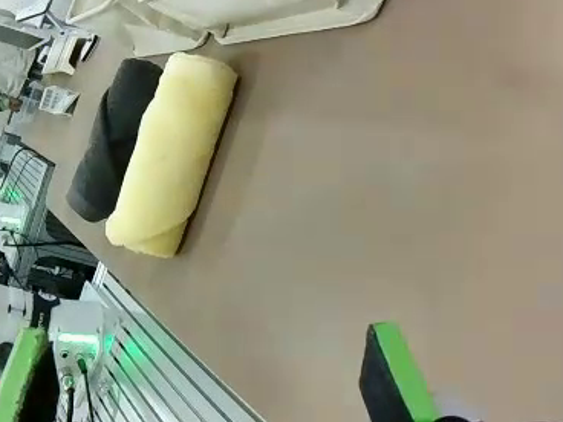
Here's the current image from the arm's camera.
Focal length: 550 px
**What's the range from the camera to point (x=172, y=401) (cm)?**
78.3 centimeters.

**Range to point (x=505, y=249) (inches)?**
11.4 inches.

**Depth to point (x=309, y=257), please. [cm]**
41.5 centimeters.

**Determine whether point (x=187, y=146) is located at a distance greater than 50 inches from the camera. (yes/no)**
No.

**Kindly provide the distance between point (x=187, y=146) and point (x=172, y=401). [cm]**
43.1 centimeters.

